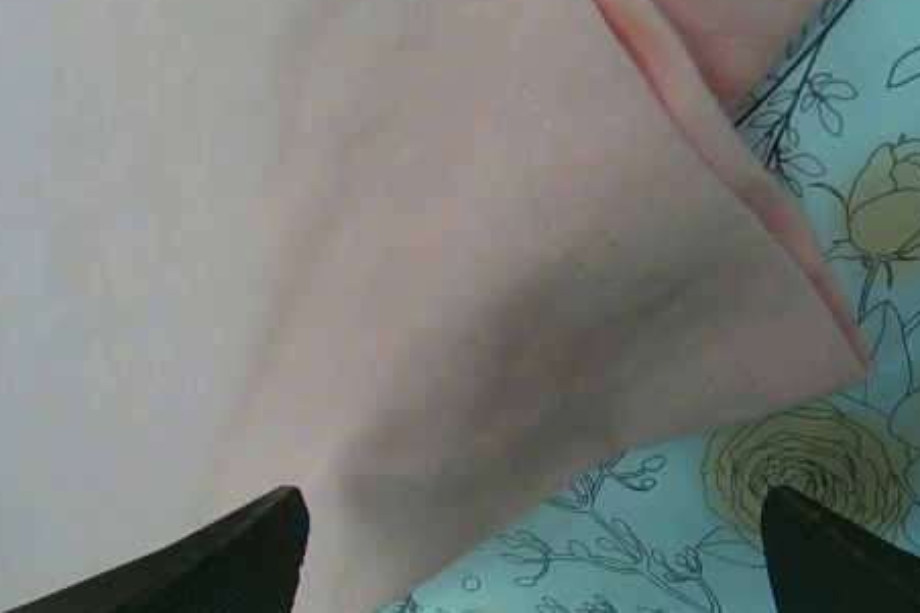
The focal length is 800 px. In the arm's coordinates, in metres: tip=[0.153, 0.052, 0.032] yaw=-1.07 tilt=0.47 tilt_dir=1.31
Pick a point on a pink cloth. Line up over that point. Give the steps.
Pink cloth: at (361, 204)
Spot straight below the gripper: (570, 442)
Offset right in the picture ≈ -0.044 m
Offset up in the picture ≈ 0.045 m
Picture right, in the arm's axes = (cos(yaw), sin(yaw)) = (cos(-1.07), sin(-1.07)) = (0.480, -0.877)
Picture up, in the arm's axes = (-sin(yaw), cos(yaw)) = (0.877, 0.480)
Move = offset right × picture right + offset up × picture up = -0.044 × (0.480, -0.877) + 0.045 × (0.877, 0.480) = (0.018, 0.060) m
New position = tip + move = (0.153, 0.052) + (0.018, 0.060) = (0.171, 0.112) m
Distance to move = √(0.018² + 0.060²) = 0.063 m
Already lined up (within 0.02 m)? 0.063 ≥ 0.02, so no
